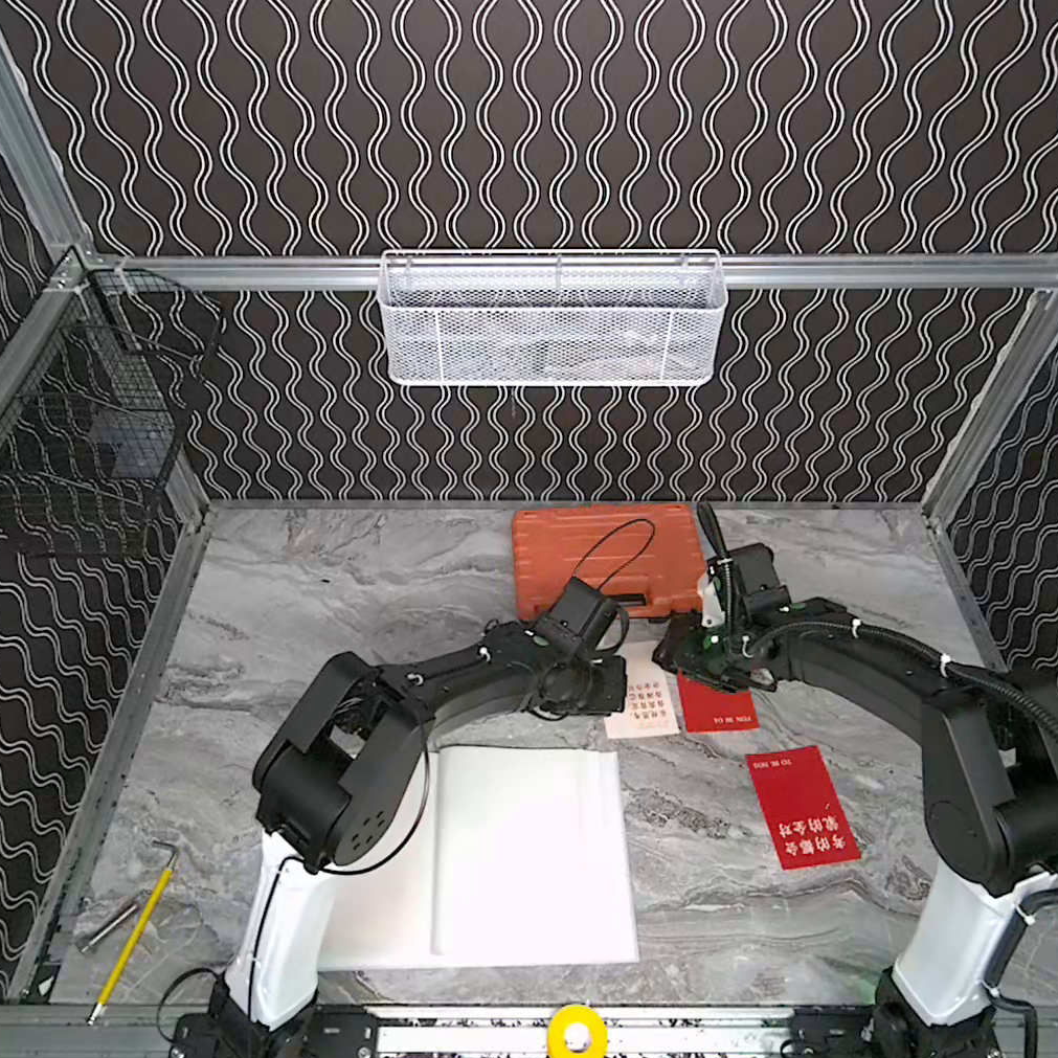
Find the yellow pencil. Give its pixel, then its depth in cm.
(109, 992), 79.8 cm
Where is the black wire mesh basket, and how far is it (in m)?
(106, 399), 1.050 m
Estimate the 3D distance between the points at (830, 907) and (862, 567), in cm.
51.3
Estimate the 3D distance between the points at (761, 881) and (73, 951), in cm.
74.2
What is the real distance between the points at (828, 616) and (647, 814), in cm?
34.5
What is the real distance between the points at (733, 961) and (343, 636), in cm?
63.2
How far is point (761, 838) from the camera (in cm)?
90.3
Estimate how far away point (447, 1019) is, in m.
0.791
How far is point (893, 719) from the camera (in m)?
0.595
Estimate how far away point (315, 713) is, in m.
0.565
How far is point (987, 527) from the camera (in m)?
1.152
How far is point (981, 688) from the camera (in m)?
0.549
